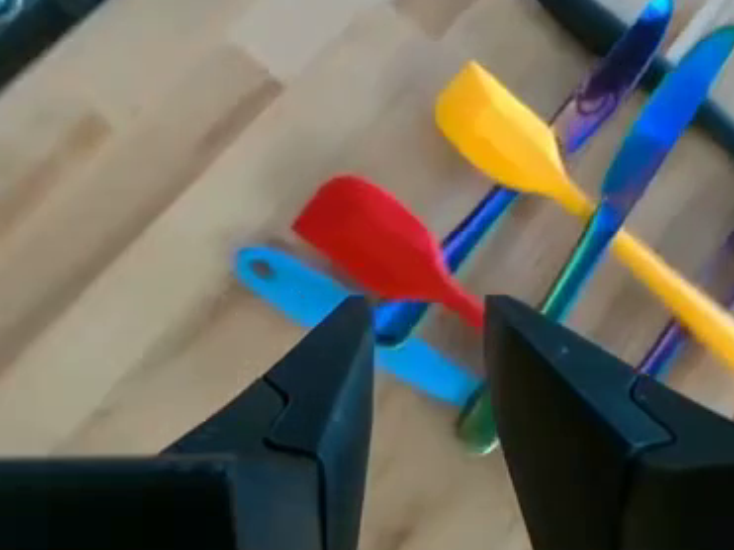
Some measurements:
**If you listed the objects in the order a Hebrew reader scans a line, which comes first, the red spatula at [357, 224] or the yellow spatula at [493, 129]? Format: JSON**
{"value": "the yellow spatula"}

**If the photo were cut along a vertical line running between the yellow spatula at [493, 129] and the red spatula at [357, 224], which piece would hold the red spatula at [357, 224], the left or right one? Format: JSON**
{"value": "left"}

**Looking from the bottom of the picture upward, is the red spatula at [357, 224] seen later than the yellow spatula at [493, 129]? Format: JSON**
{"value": "no"}

